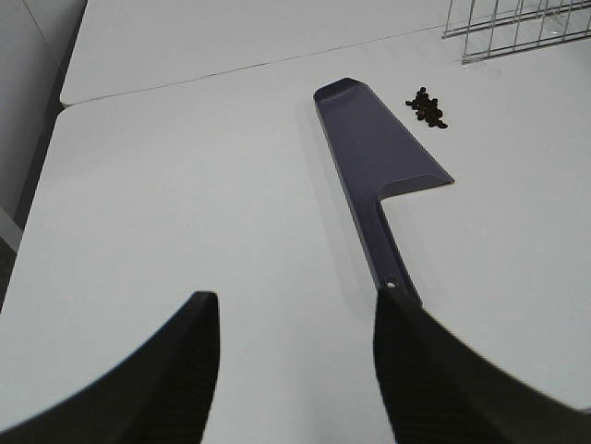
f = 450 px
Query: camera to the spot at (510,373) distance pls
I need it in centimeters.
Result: Its depth is about 34.5 cm.
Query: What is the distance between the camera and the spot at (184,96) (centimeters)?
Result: Estimated at 64.3 cm.
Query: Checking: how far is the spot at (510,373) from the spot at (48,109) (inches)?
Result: My estimate is 29.2 in.
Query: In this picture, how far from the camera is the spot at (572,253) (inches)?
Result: It's roughly 16.0 in from the lens.
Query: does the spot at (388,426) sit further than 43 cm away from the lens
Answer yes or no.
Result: No.
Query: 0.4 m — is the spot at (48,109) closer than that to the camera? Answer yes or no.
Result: No.
